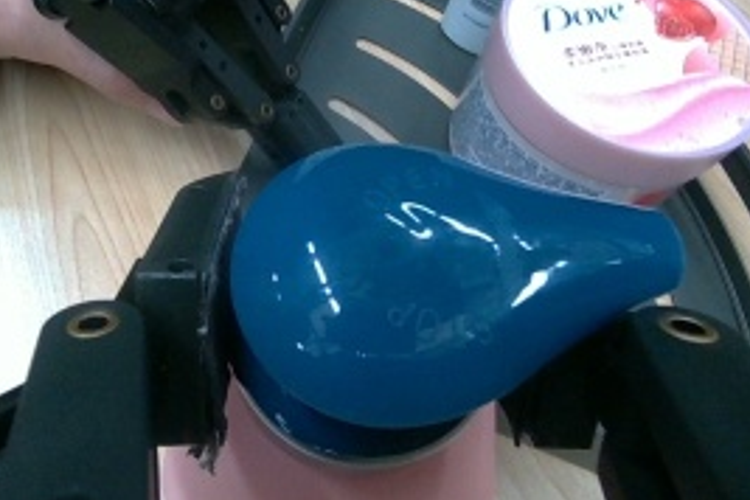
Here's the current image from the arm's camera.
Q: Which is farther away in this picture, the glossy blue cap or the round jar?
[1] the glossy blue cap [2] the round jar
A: [2]
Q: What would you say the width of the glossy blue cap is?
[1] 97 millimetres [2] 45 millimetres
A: [2]
